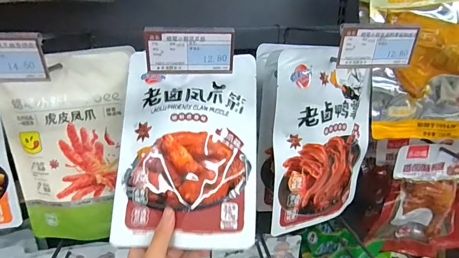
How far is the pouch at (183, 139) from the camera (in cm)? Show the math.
Opposite edges: (142, 51), (142, 246)
Physical size ≈ 22.3 cm
Size in the image = 246 - 51 = 195 px
Focal length ≈ 330 px
Depth = focal length × physical size / size in the image = 330 × 22.3 / 195 = 37.7 cm
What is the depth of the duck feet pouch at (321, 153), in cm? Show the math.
Opposite edges: (322, 48), (314, 225)
Physical size ≈ 24.5 cm
Size in the image = √((322 - 314)² + (225 - 48)²) = 177 px
Depth = focal length × physical size / size in the image = 330 × 24.5 / 177 = 45.7 cm
